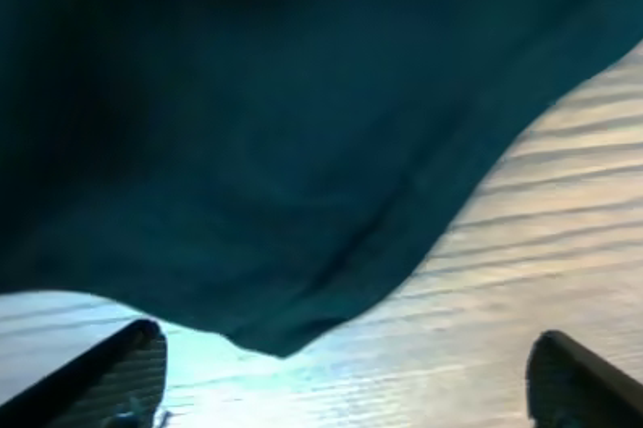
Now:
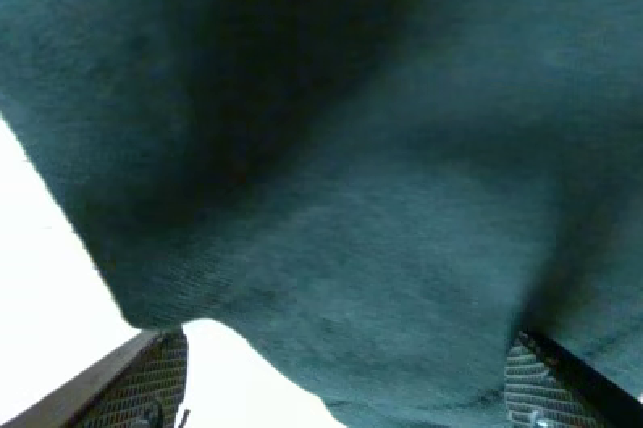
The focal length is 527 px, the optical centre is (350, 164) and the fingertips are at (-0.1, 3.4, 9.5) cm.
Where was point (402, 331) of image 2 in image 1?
[232, 253]
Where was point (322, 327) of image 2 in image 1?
[175, 271]
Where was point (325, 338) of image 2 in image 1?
[183, 279]
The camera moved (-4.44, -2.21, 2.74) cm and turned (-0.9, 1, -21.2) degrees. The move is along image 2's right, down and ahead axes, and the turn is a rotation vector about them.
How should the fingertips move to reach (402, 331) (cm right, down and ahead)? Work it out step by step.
Match in image 1: (232, 253)
Lens distortion: small
With the camera's turn undone = (232, 253) rotated by (0.9, -1, 21.2) degrees = (200, 195)
Disparity in x = 200 - 402 = -202 px
Pixels from centre = 200 - 350 = -150 px
Depth = (focal length × move right - pixels from centre × move ahead) / disparity = (527 × (-4.44) - (-150) × 2.74) / (-202) = (-2339.88 - (-411)) / (-202) = -1928.88 / (-202) = 9.5 cm
Right of the camera = (x - centre x) × depth / focal length = (402 - 350) × 9.5 / 527 = 0.9 cm
Down from the camera = (y - centre y) × depth / focal length = (331 - 164) × 9.5 / 527 = 3.0 cm
From the fingertips = (right, down, depth) - fingertips = (0.9, 3.0, 9.5) - (-0.1, 3.4, 9.5) = (1.0, -0.4, 0.0) cm
Between the fingers? yes
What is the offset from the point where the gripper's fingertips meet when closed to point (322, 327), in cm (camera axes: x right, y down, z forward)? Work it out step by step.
Match in image 1: (175, 271)
Lens distortion: small
With the camera's turn undone = (175, 271) rotated by (0.9, -1, 21.2) degrees = (140, 191)
Disparity in x = 140 - 322 = -182 px
Pixels from centre = 140 - 350 = -210 px
Depth = (focal length × move right - pixels from centre × move ahead) / disparity = (527 × (-4.44) - (-210) × 2.74) / (-182) = (-2339.88 - (-575.4)) / (-182) = -1764.48 / (-182) = 9.7 cm
Right of the camera = (x - centre x) × depth / focal length = (322 - 350) × 9.7 / 527 = -0.5 cm
Down from the camera = (y - centre y) × depth / focal length = (327 - 164) × 9.7 / 527 = 3.0 cm
From the fingertips = (right, down, depth) - fingertips = (-0.5, 3.0, 9.7) - (-0.1, 3.4, 9.5) = (-0.4, -0.4, 0.2) cm
Between the fingers? yes
